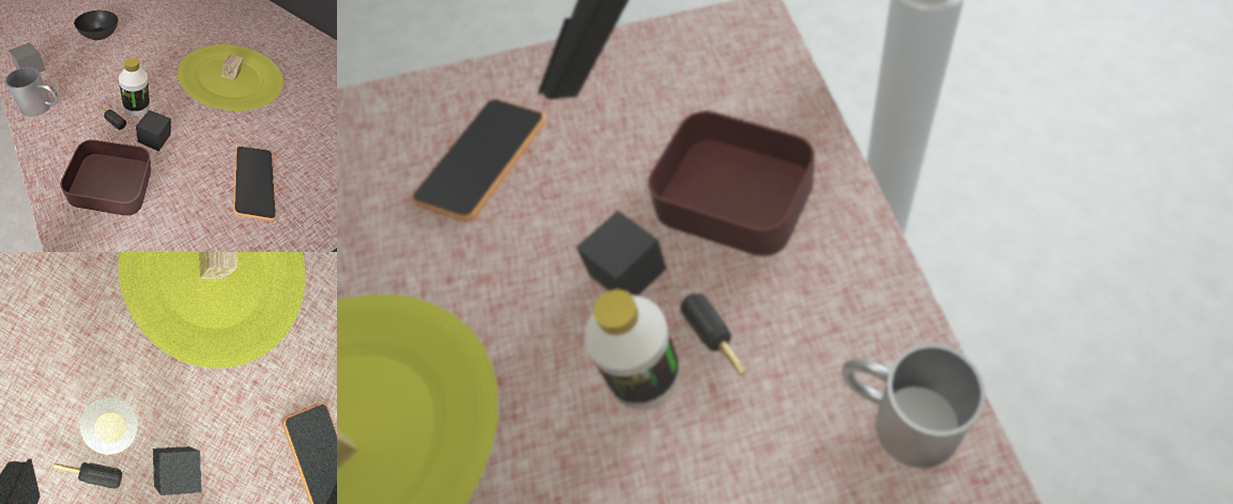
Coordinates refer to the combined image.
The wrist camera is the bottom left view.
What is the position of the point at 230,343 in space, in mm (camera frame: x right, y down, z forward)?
(84, -47, 491)

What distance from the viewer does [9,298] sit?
0.450m

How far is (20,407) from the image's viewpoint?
0.441 m

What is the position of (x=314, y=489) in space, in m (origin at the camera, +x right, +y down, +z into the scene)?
(0.208, 0.159, 0.501)

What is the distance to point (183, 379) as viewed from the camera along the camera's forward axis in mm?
485

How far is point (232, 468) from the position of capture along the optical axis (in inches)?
19.23

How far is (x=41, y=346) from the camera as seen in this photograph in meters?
0.452

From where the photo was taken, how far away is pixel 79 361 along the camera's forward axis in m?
0.460

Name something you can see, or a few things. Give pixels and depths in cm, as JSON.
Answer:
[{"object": "screwdriver", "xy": [94, 474], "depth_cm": 42.7}, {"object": "cube", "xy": [177, 470], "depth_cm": 42.2}, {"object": "plate", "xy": [211, 305], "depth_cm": 49.7}, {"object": "bottle", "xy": [108, 425], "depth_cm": 33.9}, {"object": "block", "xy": [217, 255], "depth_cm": 46.1}, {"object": "phone", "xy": [316, 452], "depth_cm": 50.6}]

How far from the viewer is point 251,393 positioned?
1.649 feet

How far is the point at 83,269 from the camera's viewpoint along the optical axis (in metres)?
0.471
